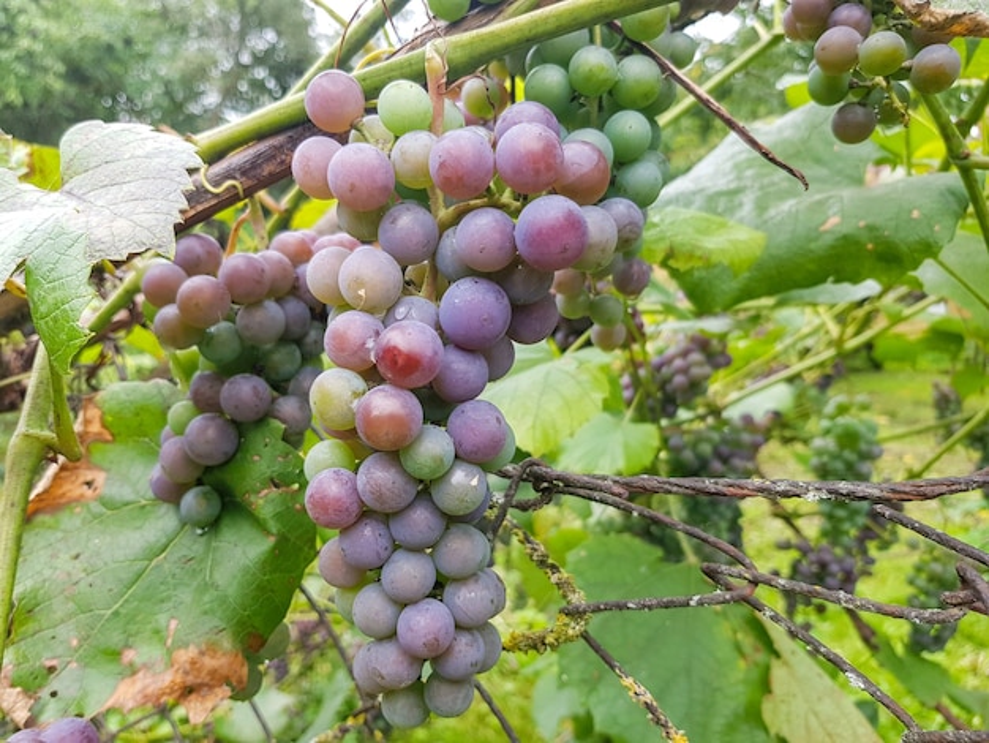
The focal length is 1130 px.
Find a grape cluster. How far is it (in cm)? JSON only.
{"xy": [233, 353], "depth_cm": 31.5}
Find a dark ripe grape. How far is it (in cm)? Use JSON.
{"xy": [552, 233], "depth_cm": 23.6}
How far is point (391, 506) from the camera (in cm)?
24.2
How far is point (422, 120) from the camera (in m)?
0.255
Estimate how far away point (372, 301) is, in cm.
24.6
